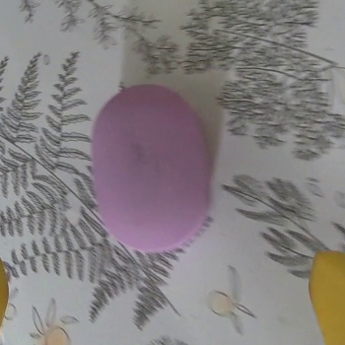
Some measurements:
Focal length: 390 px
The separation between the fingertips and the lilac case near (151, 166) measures 2in.
